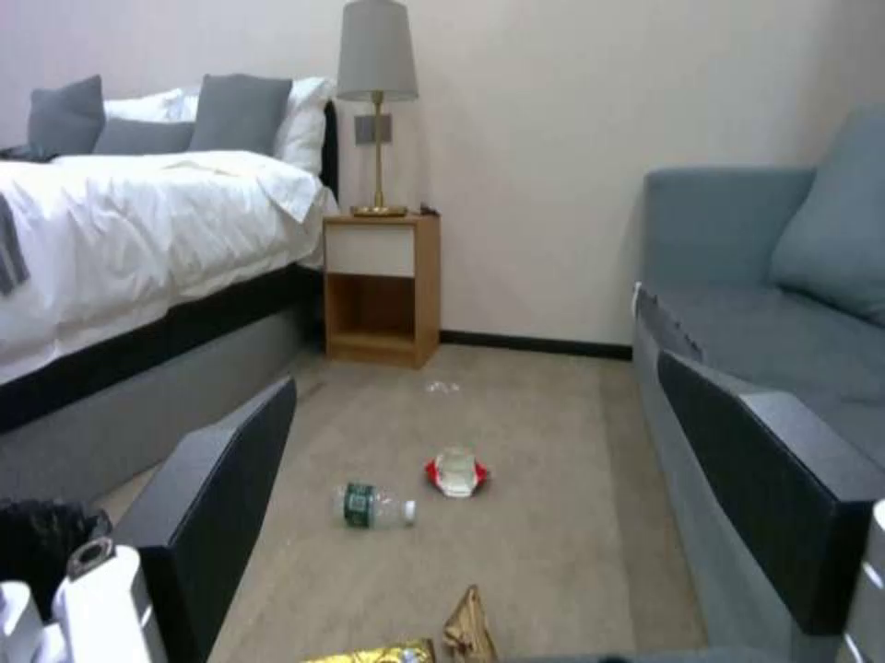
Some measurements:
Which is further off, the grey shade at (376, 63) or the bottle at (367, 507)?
the grey shade
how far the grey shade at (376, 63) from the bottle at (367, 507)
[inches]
around 47.4 in
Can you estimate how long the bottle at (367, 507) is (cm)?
around 17.1 cm
